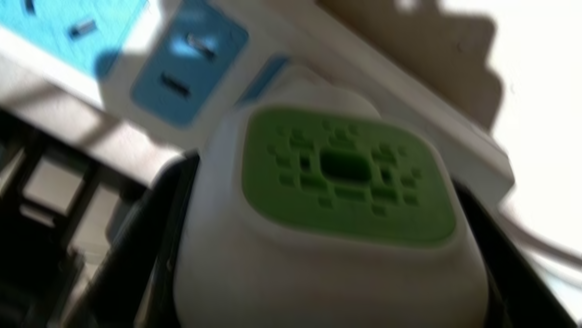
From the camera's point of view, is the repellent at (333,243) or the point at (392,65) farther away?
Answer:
As for the point at (392,65) and the repellent at (333,243), the farther away is the point at (392,65).
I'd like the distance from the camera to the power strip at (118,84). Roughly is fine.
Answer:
The camera is separated from the power strip at (118,84) by 0.13 m.
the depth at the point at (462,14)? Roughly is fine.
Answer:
The range from the camera to the point at (462,14) is 0.17 m.
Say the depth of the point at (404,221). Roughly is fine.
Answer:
The point at (404,221) lies at roughly 0.08 m from the camera.
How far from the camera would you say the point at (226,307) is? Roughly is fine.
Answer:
The distance from the camera to the point at (226,307) is 0.07 m.
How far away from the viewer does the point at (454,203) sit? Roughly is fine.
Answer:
Seen from the camera, the point at (454,203) lies at a depth of 0.09 m.
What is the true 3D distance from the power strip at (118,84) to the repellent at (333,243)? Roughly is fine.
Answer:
Measured point to point, the power strip at (118,84) and the repellent at (333,243) are 0.09 m apart.
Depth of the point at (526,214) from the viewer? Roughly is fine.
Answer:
The distance from the camera to the point at (526,214) is 0.21 m.
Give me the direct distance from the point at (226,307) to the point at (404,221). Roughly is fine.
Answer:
The segment joining the point at (226,307) and the point at (404,221) has a length of 0.03 m.
